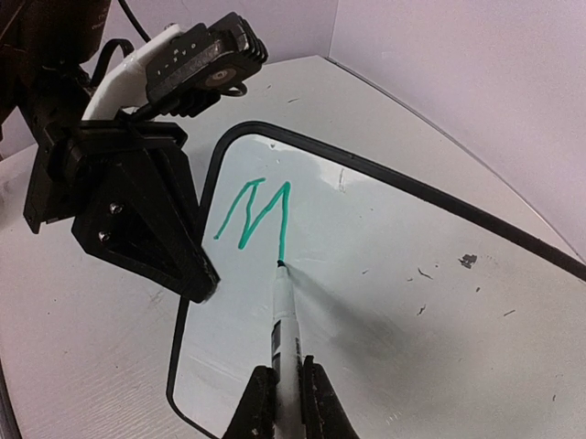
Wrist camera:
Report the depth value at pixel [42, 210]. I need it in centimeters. 11.1
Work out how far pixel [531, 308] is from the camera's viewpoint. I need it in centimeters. 9.7
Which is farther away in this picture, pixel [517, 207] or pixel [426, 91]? pixel [426, 91]
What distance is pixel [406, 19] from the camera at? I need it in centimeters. 49.3
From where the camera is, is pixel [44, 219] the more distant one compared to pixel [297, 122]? No.
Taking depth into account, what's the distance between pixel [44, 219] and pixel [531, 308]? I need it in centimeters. 21.3
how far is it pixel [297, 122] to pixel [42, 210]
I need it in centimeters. 41.5
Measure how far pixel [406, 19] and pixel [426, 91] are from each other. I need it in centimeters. 14.8
